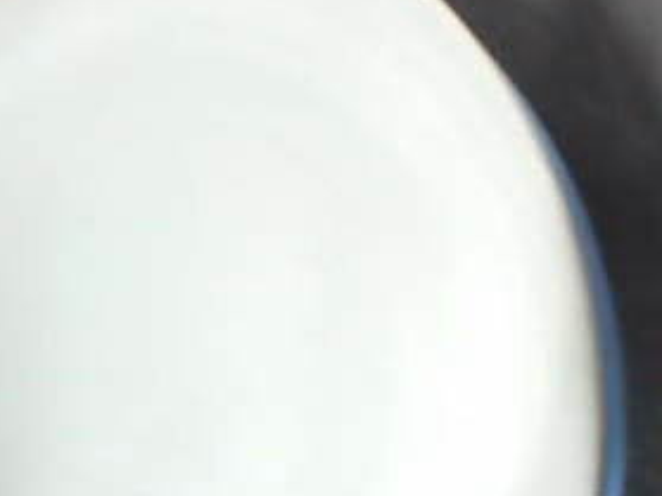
Find the white plate and give the pixel. Return JSON.
Answer: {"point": [141, 340]}
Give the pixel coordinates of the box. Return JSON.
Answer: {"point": null}
depth from camera for the spot at pixel (124, 172)
I need it in m. No need to be exact. Return JSON.
Answer: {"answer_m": 0.25}
